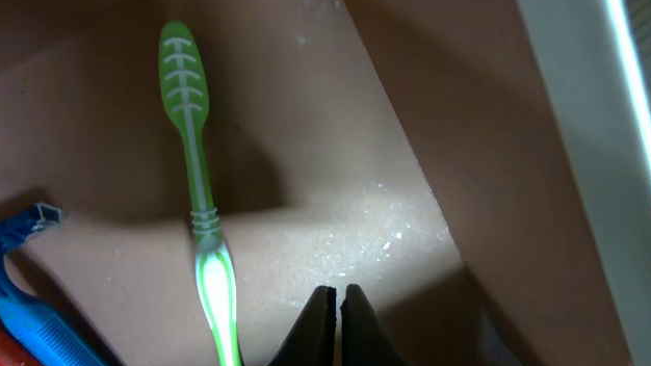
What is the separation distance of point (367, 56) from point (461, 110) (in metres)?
0.054

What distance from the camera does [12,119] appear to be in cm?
11.3

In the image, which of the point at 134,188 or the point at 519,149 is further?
the point at 134,188

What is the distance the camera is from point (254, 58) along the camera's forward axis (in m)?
0.116

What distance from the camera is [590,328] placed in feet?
0.233

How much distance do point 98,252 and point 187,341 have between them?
0.050 m

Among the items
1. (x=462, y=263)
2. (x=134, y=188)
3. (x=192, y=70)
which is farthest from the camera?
(x=462, y=263)

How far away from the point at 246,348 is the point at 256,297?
0.080 ft

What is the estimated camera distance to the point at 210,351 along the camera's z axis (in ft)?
0.461

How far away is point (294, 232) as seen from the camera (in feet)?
0.433

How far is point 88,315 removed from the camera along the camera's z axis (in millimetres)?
131

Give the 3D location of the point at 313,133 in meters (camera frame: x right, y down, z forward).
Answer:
(-0.004, -0.018, 0.124)

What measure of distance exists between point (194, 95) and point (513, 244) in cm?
9.9

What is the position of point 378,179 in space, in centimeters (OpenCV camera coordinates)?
(2.0, -0.1, 13.1)

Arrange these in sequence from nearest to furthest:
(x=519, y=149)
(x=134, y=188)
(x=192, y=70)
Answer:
(x=519, y=149)
(x=192, y=70)
(x=134, y=188)

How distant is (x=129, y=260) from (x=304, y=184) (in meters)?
0.072

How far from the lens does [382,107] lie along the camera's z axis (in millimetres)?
124

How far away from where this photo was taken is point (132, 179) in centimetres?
12.1

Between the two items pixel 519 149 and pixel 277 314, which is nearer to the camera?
pixel 519 149

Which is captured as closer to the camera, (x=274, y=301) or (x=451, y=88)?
(x=451, y=88)

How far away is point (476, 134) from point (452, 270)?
0.086 metres

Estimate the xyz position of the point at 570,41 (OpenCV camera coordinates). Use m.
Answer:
(0.032, -0.018, 0.043)

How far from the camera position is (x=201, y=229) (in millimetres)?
113
